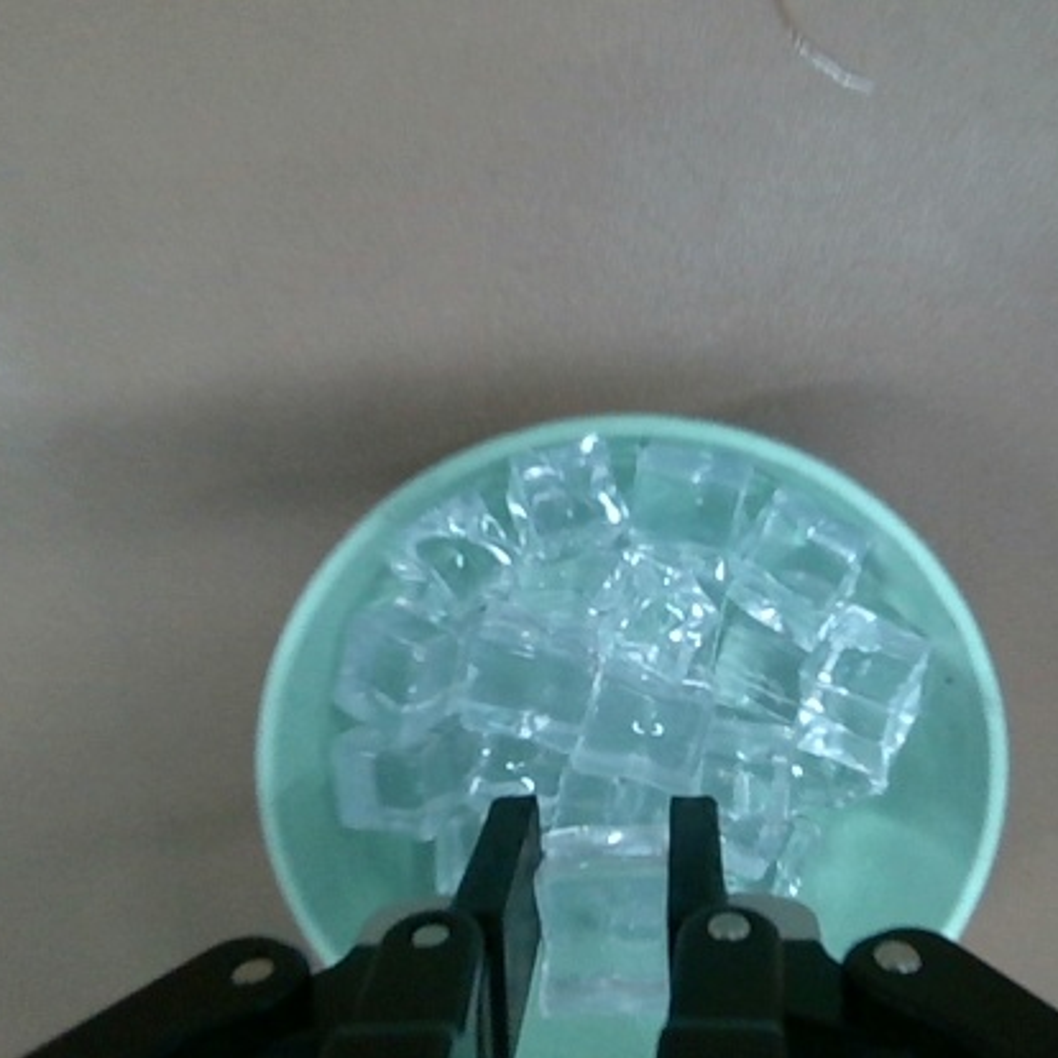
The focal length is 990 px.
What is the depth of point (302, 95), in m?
0.20
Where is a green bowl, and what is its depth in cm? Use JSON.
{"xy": [903, 857], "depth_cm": 19.0}
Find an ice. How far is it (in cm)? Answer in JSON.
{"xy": [870, 665], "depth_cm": 19.0}
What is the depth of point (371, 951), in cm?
12.2
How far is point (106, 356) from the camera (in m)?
0.21
